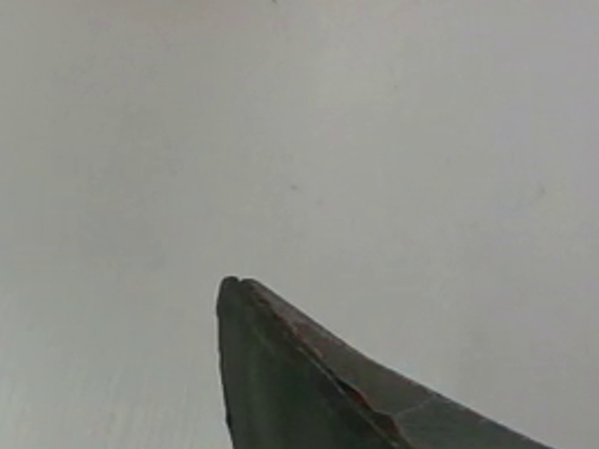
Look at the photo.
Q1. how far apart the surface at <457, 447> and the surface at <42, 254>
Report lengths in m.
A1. about 0.255m

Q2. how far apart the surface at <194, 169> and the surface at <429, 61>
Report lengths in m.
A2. about 0.086m

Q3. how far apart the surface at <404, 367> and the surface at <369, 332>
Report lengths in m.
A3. about 0.015m

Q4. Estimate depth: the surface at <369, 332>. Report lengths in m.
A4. about 0.333m

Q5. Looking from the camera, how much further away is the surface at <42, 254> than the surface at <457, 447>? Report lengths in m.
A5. about 0.236m

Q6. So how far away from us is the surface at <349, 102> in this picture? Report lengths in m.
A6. about 0.347m

